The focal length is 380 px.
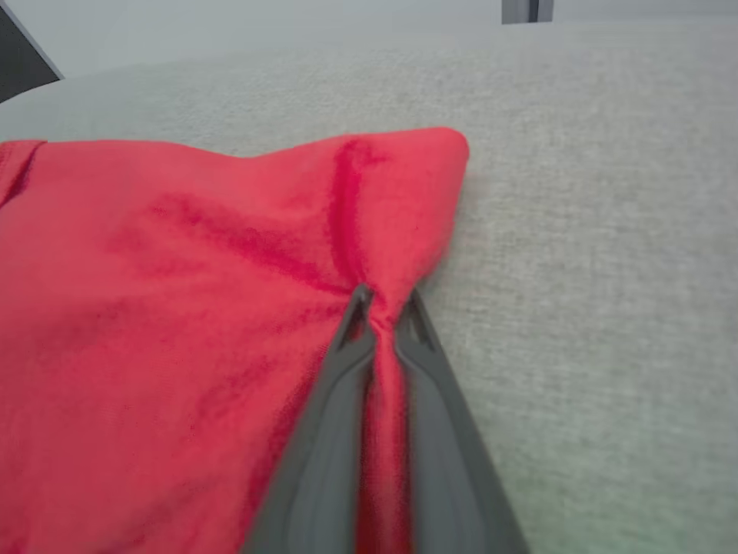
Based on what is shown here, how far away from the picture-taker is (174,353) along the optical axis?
10.8 centimetres

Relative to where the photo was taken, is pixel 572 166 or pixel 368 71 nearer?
pixel 572 166

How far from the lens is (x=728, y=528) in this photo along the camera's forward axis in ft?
0.21

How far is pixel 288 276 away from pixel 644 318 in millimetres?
99

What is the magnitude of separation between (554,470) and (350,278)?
0.07 metres

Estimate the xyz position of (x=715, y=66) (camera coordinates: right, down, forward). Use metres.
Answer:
(0.159, -0.097, 0.156)

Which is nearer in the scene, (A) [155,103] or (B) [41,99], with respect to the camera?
(A) [155,103]

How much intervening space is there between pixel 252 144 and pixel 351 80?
0.250ft

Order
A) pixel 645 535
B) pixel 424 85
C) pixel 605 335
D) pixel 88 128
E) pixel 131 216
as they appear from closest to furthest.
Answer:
pixel 645 535 → pixel 605 335 → pixel 131 216 → pixel 424 85 → pixel 88 128

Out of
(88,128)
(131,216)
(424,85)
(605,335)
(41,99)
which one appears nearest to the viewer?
(605,335)

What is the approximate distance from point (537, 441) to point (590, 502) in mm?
14

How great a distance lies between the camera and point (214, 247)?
5.10 inches

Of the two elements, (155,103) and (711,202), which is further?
(155,103)

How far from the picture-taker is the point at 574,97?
15.8 centimetres

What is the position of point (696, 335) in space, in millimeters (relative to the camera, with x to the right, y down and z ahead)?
(79, 14, 85)

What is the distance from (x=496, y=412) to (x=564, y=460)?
16 mm

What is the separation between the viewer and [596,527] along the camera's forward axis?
0.227 ft

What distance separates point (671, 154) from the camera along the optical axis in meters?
0.12

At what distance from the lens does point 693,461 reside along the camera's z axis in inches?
2.78

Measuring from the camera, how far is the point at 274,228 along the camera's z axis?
0.397 feet

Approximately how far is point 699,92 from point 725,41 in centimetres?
6.7

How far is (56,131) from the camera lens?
28.3 cm

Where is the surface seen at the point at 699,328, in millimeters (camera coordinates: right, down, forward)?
(80, 12, 85)
